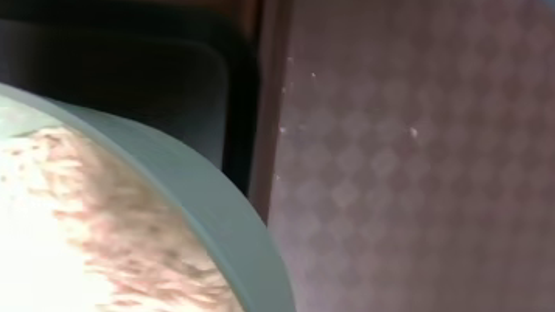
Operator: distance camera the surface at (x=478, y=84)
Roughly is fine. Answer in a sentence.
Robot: The distance from the camera to the surface at (x=478, y=84) comes out to 0.25 m.
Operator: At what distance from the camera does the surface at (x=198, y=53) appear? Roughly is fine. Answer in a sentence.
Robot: The depth of the surface at (x=198, y=53) is 0.23 m.
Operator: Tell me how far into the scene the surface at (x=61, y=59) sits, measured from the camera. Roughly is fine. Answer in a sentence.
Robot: The camera is separated from the surface at (x=61, y=59) by 0.22 m.
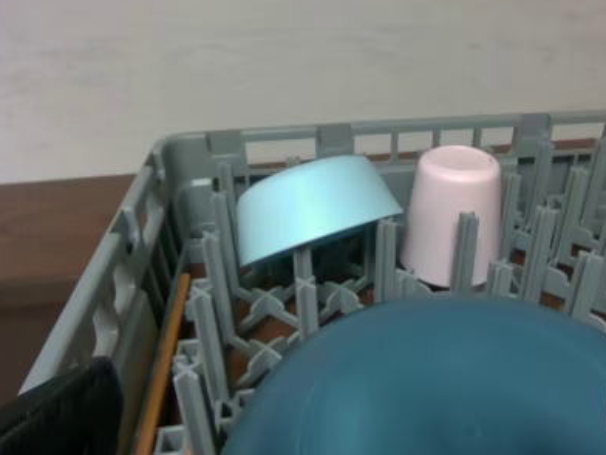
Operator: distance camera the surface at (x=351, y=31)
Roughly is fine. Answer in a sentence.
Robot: The distance from the camera to the surface at (x=351, y=31) comes out to 0.56 m.
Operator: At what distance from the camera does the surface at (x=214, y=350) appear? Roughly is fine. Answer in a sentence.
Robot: The depth of the surface at (x=214, y=350) is 0.26 m.
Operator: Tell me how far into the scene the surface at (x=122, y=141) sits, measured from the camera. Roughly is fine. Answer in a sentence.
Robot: The camera is separated from the surface at (x=122, y=141) by 0.60 m.
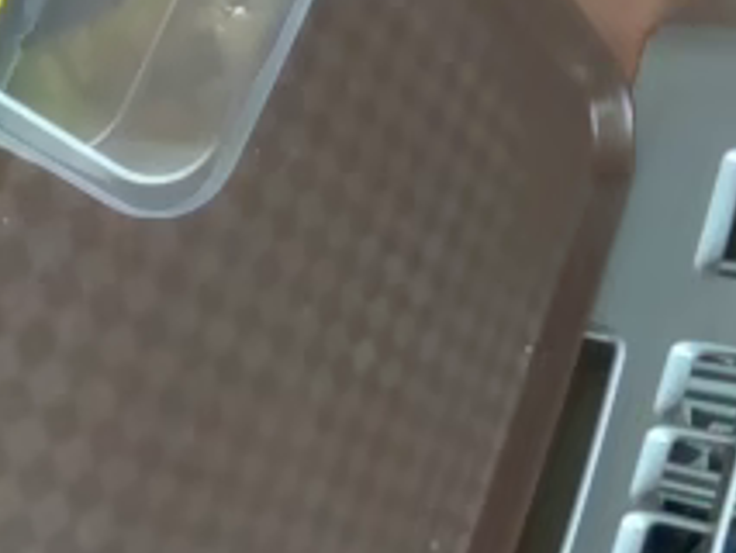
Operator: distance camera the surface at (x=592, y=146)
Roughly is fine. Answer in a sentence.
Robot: The distance from the camera to the surface at (x=592, y=146) comes out to 0.53 m.
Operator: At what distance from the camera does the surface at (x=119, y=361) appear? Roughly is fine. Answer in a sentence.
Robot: The depth of the surface at (x=119, y=361) is 0.34 m.
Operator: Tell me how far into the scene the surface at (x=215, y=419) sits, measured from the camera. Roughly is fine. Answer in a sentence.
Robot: The camera is separated from the surface at (x=215, y=419) by 0.37 m.
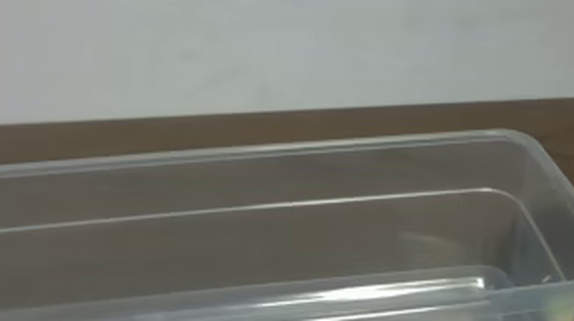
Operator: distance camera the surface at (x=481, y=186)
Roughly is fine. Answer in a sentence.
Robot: The distance from the camera to the surface at (x=481, y=186) comes out to 0.31 m.
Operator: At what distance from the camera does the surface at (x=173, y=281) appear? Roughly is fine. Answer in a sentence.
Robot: The depth of the surface at (x=173, y=281) is 0.36 m.
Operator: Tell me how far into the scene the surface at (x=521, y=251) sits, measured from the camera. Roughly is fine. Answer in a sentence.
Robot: The camera is separated from the surface at (x=521, y=251) by 0.30 m.
